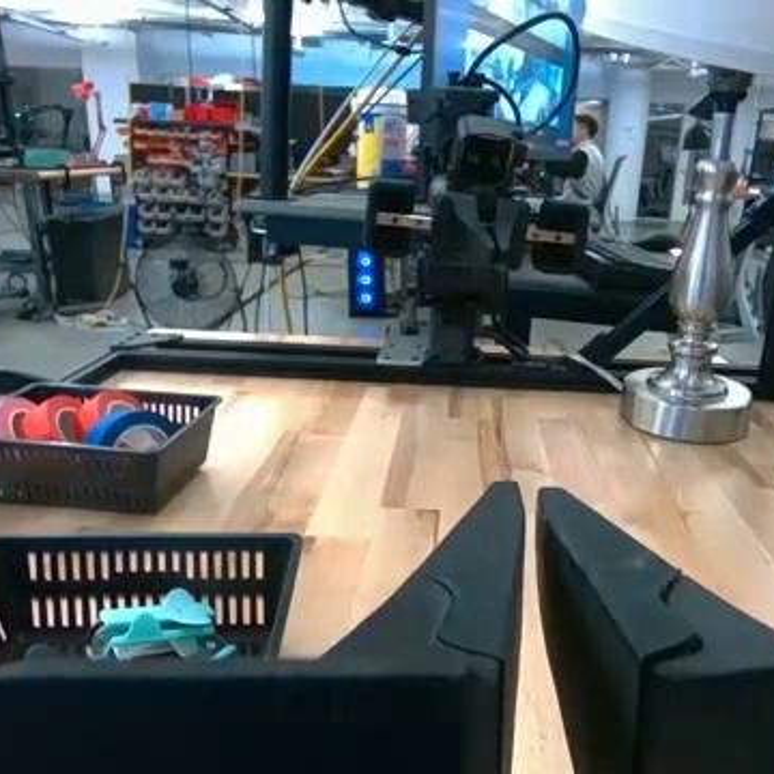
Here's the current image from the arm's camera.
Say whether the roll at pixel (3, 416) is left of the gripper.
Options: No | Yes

Yes

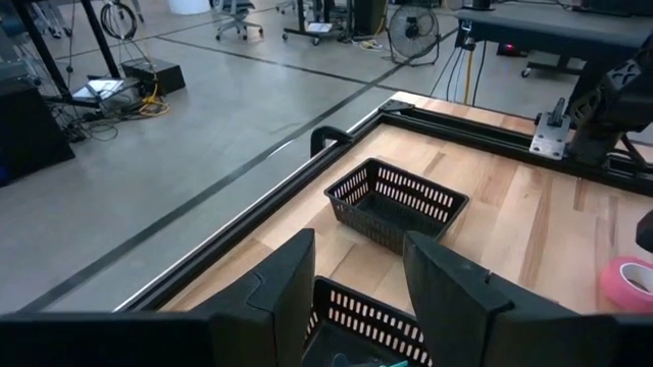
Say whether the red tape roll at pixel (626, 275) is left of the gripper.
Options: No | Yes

No

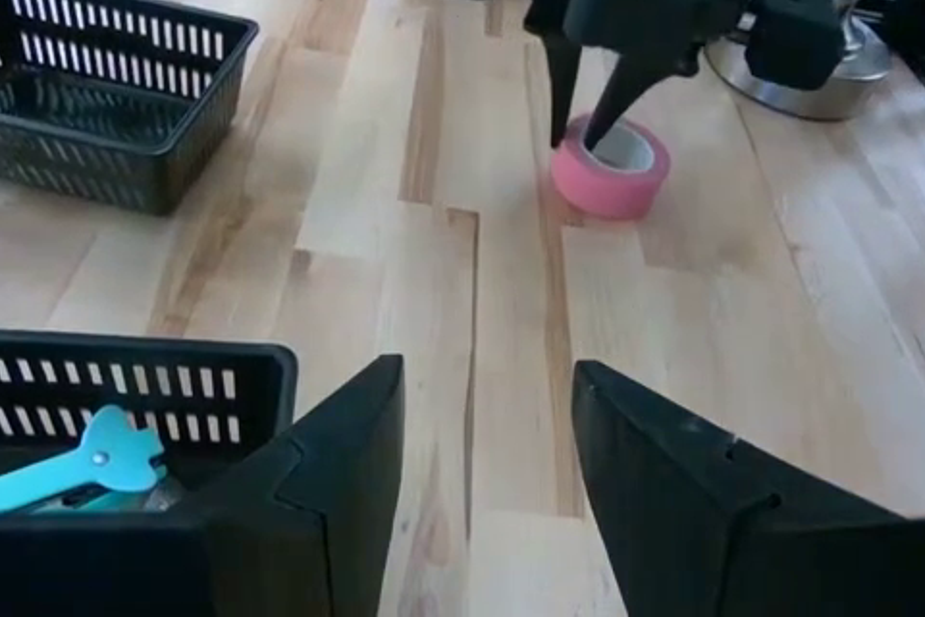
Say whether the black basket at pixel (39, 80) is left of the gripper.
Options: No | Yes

Yes

